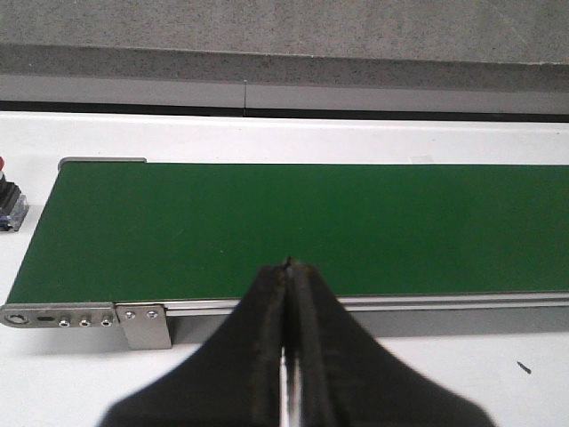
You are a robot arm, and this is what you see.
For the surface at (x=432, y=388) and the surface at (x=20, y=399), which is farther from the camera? The surface at (x=20, y=399) is further away.
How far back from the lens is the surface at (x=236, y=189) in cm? Roughly 40.1 centimetres.
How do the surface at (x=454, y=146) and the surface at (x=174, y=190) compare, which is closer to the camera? The surface at (x=174, y=190) is nearer the lens.
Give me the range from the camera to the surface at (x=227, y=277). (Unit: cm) It's 33.7 centimetres away.
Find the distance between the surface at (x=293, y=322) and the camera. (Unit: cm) 9.7 centimetres, roughly.
